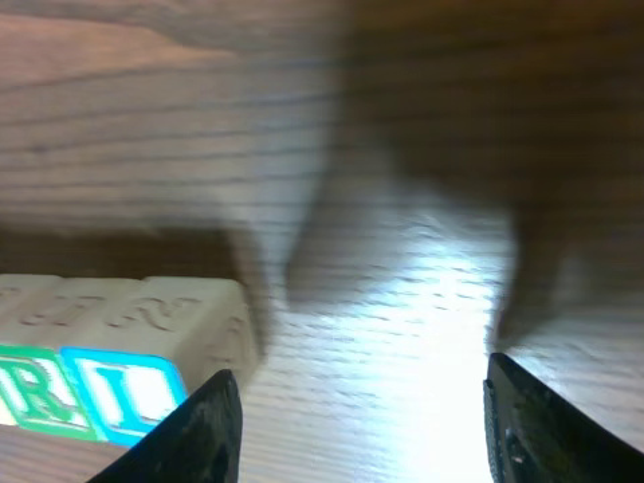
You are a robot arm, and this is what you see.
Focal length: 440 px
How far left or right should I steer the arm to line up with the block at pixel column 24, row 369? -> Roughly 7.6 cm to the left for the block at pixel column 24, row 369.
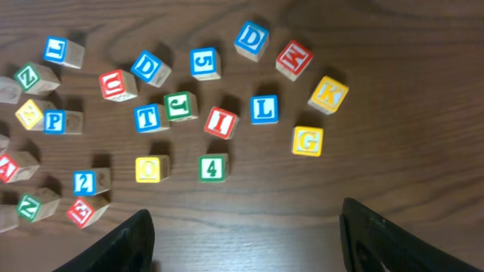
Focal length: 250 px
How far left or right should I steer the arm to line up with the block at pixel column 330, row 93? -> Roughly 9.7 cm to the right for the block at pixel column 330, row 93.
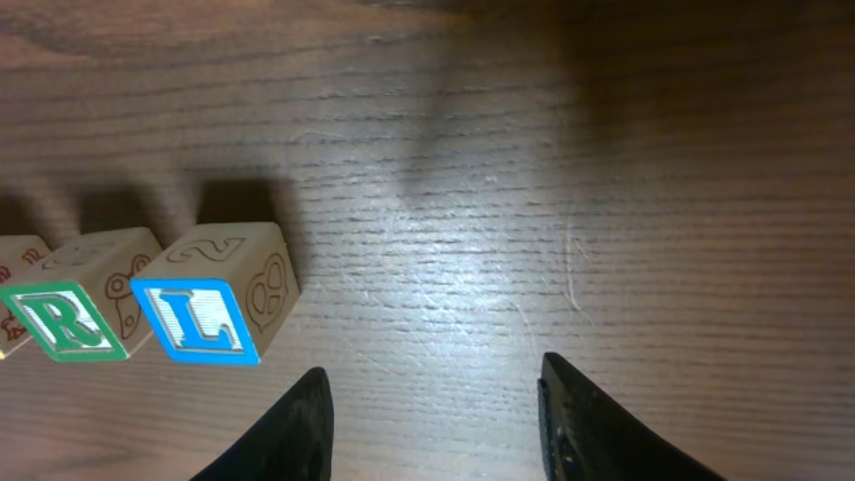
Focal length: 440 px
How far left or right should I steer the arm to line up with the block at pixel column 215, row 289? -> Roughly 5.3 cm to the left for the block at pixel column 215, row 289.
